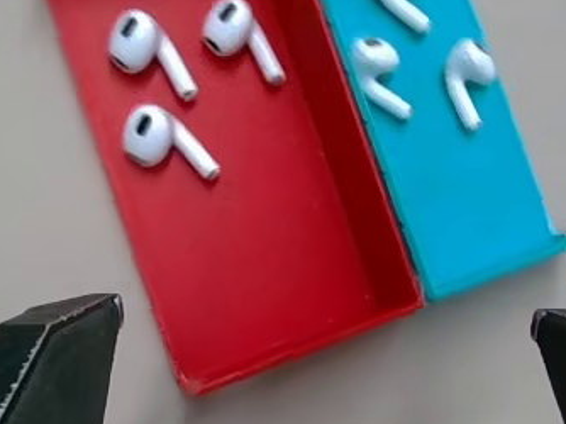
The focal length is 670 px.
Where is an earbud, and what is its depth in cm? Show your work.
Location: (136, 39)
Edge pixels: (115, 22), (192, 99)
Size in pixels = √((192 - 115)² + (99 - 22)²) = 109 px
Physical size ≈ 3.2 cm
Distance = focal length × physical size / size in pixels = 670 × 3.2 / 109 = 19.7 cm
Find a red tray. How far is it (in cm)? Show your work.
Location: (271, 263)
Edge pixels: (97, 145), (339, 61)
Size in pixels = √((339 - 97)² + (145 - 61)²) = 256 px
Physical size ≈ 7.9 cm
Distance = focal length × physical size / size in pixels = 670 × 7.9 / 256 = 20.7 cm
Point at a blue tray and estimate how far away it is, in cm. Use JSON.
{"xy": [465, 189], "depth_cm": 23.7}
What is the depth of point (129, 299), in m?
0.208
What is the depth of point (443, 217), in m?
0.233
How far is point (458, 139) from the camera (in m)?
0.239
